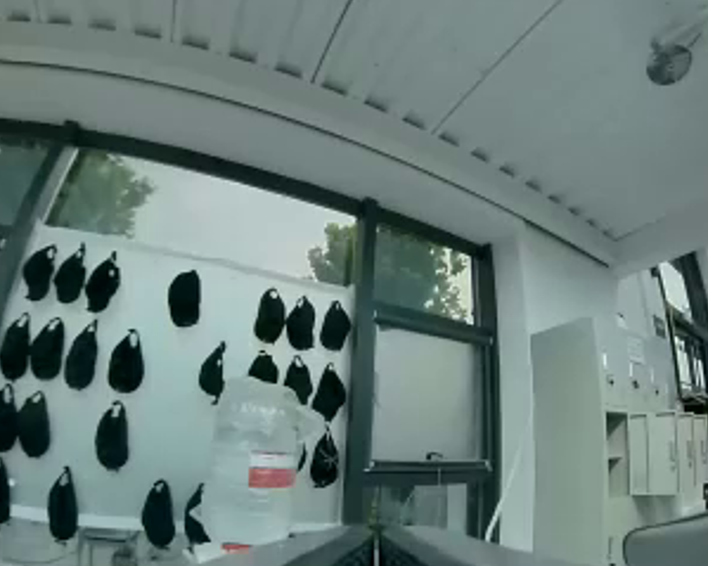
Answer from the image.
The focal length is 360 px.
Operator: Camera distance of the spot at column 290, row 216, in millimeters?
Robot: About 1960 mm
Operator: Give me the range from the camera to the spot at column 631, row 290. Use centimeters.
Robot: About 280.0 cm
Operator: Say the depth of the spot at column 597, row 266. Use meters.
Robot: About 2.607 m
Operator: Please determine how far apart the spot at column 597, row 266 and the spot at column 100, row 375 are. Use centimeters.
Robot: About 337.1 cm
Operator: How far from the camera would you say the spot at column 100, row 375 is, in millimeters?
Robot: About 1282 mm
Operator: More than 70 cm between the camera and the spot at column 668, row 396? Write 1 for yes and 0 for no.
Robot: 1
